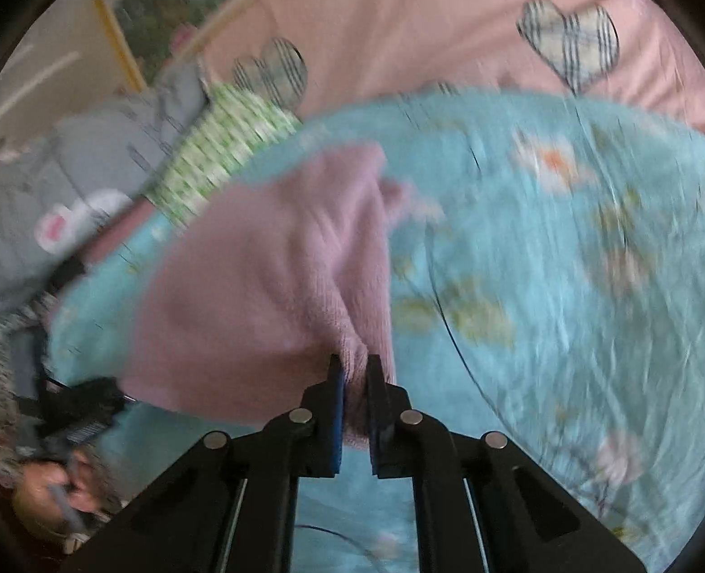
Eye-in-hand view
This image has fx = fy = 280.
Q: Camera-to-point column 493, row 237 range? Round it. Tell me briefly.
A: In camera coordinates, point column 493, row 237 has a depth of 19 centimeters.
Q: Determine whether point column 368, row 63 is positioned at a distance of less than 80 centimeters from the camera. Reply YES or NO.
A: YES
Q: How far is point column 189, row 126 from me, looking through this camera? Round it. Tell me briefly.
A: Along the camera's viewing axis, point column 189, row 126 is 49 centimeters out.
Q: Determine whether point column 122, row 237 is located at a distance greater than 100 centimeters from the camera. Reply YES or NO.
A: NO
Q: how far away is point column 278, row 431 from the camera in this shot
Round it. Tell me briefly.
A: Point column 278, row 431 lies at roughly 7 centimeters from the camera.
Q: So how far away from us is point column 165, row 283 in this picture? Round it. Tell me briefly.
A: In camera coordinates, point column 165, row 283 has a depth of 18 centimeters.
